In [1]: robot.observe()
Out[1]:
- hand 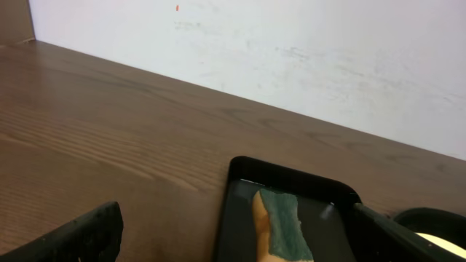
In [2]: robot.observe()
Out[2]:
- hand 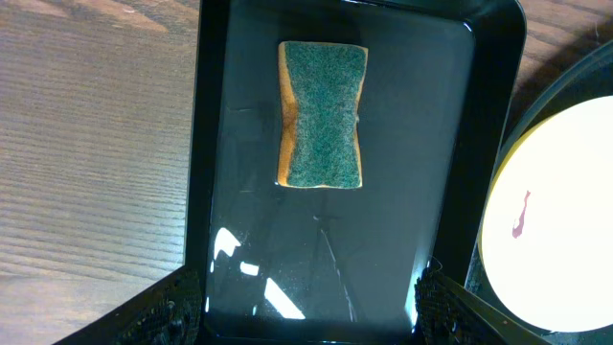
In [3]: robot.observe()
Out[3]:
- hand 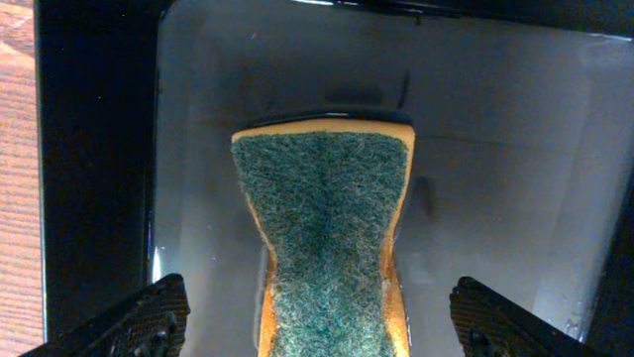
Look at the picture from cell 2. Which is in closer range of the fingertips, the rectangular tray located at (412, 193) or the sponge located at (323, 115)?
The sponge.
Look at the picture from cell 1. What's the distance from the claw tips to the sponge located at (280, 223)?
Around 18.9cm.
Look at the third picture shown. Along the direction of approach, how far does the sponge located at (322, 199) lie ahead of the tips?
Around 1.9cm.
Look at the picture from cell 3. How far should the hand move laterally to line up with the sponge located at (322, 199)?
0.2cm right.
